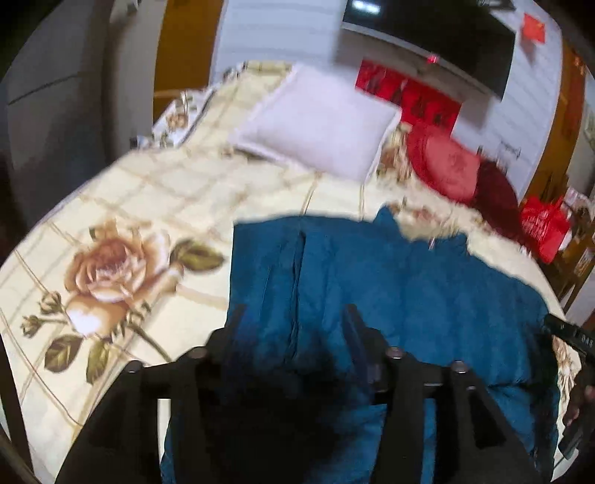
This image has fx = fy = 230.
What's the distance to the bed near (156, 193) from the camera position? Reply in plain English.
The depth of the bed near (156, 193) is 343 millimeters.
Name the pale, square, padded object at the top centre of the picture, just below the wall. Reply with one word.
Pillow
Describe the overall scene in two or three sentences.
A dark blue garment is spread out on a bed covered with a cream, rose-patterned sheet, with black gripper jaws in the foreground. A pale pillow and some red items lie farther back. Behind the bed are a white panelled wall and a dark, flat screen mounted high up.
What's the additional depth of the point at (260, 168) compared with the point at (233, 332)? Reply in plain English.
How much farther the point at (260, 168) is than the point at (233, 332) from the camera: 416 millimeters.
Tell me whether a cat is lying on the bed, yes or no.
No, there isn't one.
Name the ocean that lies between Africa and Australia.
The Indian Ocean
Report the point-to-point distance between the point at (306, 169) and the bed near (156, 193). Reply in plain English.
Going straight from the point at (306, 169) to the bed near (156, 193) covers 353 millimeters.
